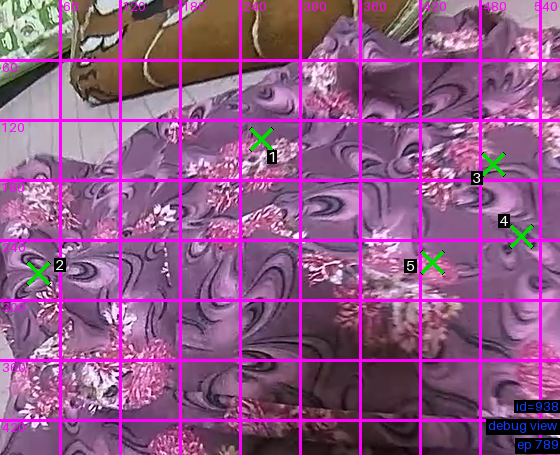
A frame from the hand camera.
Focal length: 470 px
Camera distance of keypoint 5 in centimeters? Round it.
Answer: It's roughly 17 cm from the lens.
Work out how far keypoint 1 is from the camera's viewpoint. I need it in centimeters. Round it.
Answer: That's 26 cm.
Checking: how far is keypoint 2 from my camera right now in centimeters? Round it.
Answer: It's about 22 cm away.
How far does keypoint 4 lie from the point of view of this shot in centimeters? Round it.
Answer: 17 cm.
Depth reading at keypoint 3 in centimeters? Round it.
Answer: It's 19 cm away.
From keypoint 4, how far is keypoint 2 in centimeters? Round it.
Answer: Close to 23 cm.
